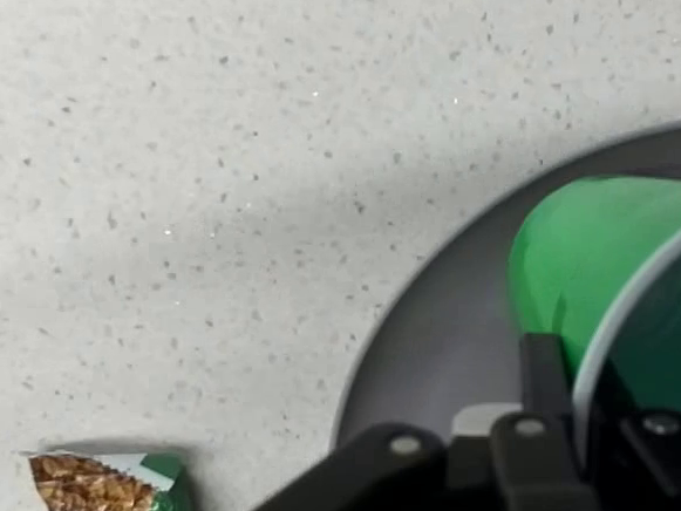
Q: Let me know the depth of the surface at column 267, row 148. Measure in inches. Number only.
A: 11.0
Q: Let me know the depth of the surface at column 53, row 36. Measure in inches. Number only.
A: 10.6
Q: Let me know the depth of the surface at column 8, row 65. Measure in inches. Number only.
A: 10.7
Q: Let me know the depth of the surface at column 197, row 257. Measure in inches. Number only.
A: 11.5
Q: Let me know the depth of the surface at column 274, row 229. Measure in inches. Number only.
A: 11.3
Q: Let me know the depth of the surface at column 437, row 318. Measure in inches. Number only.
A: 11.5
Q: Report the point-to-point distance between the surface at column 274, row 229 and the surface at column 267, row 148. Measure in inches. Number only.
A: 1.1
